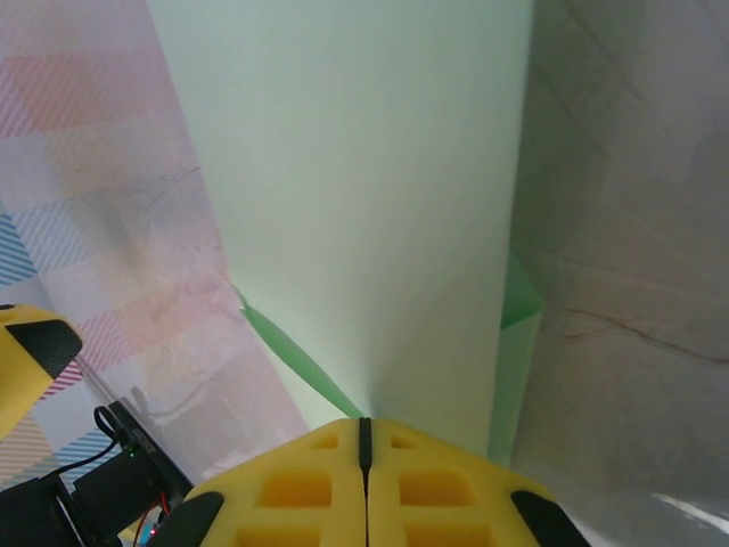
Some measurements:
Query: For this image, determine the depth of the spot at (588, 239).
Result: 0.060 metres
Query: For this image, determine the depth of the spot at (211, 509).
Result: 0.059 metres
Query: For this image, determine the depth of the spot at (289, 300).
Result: 0.121 metres
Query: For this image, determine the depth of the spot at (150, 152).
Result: 0.153 metres
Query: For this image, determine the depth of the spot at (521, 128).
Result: 0.060 metres
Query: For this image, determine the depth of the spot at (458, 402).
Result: 0.089 metres
